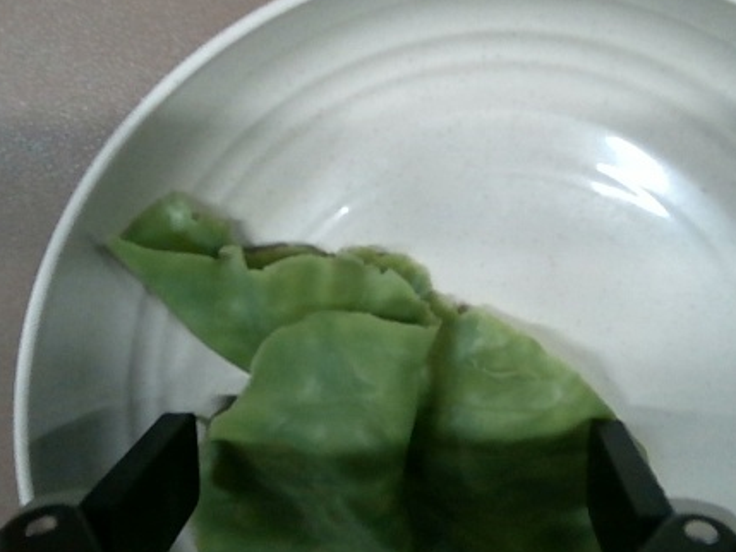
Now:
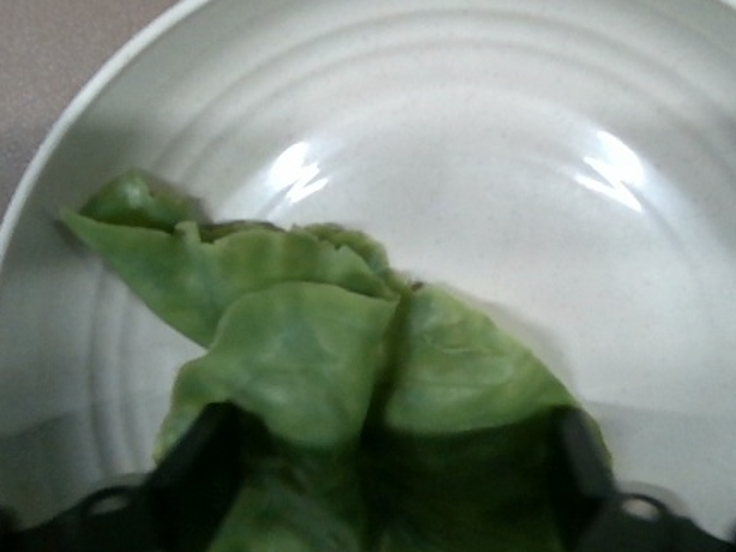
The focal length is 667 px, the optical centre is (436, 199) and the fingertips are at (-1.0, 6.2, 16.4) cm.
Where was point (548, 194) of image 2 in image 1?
[594, 217]
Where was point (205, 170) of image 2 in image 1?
[247, 191]
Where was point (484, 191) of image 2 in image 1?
[530, 214]
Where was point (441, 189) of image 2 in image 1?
[486, 212]
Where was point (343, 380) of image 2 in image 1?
[382, 408]
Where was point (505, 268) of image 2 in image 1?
[550, 290]
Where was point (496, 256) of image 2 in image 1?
[542, 279]
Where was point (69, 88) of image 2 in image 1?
[108, 107]
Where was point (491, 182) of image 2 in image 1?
[537, 205]
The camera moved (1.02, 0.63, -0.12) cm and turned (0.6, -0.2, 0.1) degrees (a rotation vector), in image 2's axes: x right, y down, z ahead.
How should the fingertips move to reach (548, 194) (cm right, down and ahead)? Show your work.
Match in image 1: (594, 217)
Lens distortion: small
Corrected for the turn = (594, 217) rotated by (-0.6, 0.2, -0.1) degrees = (597, 224)
Disparity in x = 597 - 548 = 49 px
Pixels from centre = 597 - 436 = 161 px
Depth = (focal length * move right - pixels from centre * move ahead) / disparity = (667 * 1.02 - 161 * (-0.12)) / 49 = (680.34 - (-19.32)) / 49 = 699.66 / 49 = 14.3 cm
Right of the camera = (x - centre x) * depth / focal length = (548 - 436) * 14.3 / 667 = 2.4 cm
Down from the camera = (y - centre y) * depth / focal length = (194 - 199) * 14.3 / 667 = -0.1 cm
From the fingertips = (right, down, depth) - fingertips = (2.4, -0.1, 14.3) - (-1.0, 6.2, 16.4) = (3.4, -6.3, -2.1) cm
Between the fingers? no
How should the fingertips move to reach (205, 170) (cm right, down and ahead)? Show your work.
Match in image 1: (247, 191)
Lens distortion: small
Corrected for the turn = (247, 191) rotated by (-0.6, 0.2, -0.1) degrees = (250, 198)
Disparity in x = 250 - 205 = 45 px
Pixels from centre = 250 - 436 = -186 px
Depth = (focal length * move right - pixels from centre * move ahead) / disparity = (667 * 1.02 - (-186) * (-0.12)) / 45 = (680.34 - 22.32) / 45 = 658.02 / 45 = 14.6 cm
Right of the camera = (x - centre x) * depth / focal length = (205 - 436) * 14.6 / 667 = -5.1 cm
Down from the camera = (y - centre y) * depth / focal length = (170 - 199) * 14.6 / 667 = -0.6 cm
From the fingertips = (right, down, depth) - fingertips = (-5.1, -0.6, 14.6) - (-1.0, 6.2, 16.4) = (-4.1, -6.8, -1.8) cm
Between the fingers? no
